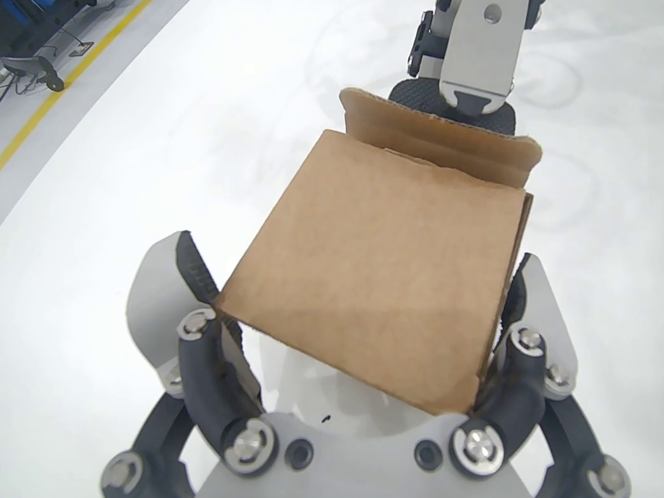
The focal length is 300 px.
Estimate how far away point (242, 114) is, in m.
0.247
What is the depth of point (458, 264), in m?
0.095
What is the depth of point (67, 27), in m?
1.728
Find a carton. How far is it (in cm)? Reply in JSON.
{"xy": [387, 270], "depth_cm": 9.4}
